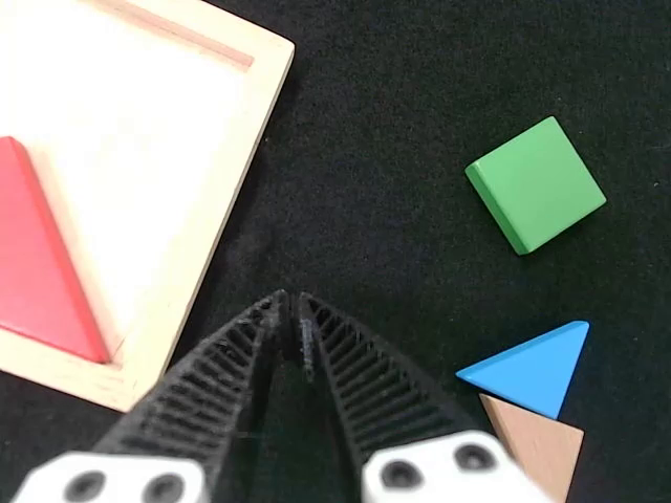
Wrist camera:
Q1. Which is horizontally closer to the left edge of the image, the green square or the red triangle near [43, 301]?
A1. the red triangle

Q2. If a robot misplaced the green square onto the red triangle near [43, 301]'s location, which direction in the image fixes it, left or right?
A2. right

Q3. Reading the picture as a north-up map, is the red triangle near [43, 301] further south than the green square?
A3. yes

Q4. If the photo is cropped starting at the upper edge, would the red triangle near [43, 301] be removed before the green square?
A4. no

